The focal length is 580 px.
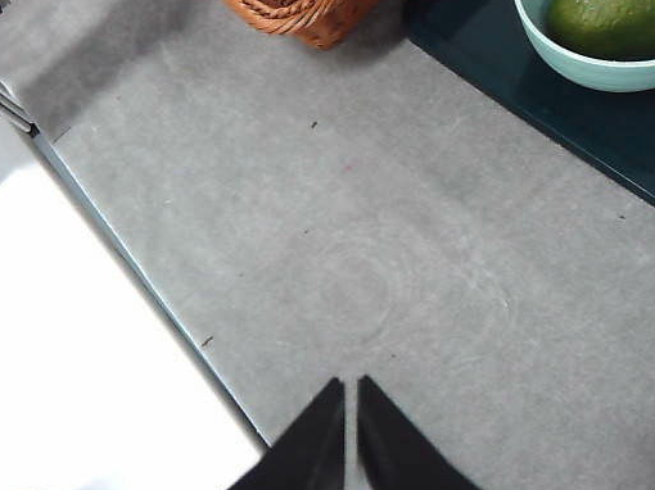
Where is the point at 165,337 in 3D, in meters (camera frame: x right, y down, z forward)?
(-0.102, 0.059, 0.367)

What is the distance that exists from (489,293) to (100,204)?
28.2 cm

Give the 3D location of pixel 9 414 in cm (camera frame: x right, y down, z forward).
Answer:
(-20.7, 11.1, 38.4)

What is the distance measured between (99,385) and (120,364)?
0.018m

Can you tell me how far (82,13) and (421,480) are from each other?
534mm

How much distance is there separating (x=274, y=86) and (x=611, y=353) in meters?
0.276

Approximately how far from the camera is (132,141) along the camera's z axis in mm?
438

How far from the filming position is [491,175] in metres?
0.337

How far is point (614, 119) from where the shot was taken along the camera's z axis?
32.1 cm

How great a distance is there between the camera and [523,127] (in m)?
0.341

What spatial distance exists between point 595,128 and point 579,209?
4.8 cm

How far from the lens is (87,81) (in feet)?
1.563

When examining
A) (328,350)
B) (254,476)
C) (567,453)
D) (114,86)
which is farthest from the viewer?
(114,86)

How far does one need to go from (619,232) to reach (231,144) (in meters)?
0.253

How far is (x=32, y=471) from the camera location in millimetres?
364

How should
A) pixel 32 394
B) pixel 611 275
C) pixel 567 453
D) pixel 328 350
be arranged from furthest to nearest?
pixel 32 394, pixel 328 350, pixel 611 275, pixel 567 453

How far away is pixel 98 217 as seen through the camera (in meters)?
0.426

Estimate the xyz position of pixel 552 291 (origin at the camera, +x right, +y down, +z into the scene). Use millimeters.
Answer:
(119, 25, 303)

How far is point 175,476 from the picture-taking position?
0.333m

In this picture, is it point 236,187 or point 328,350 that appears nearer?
point 328,350

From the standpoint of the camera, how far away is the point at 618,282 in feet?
0.965

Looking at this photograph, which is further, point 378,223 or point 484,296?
point 378,223
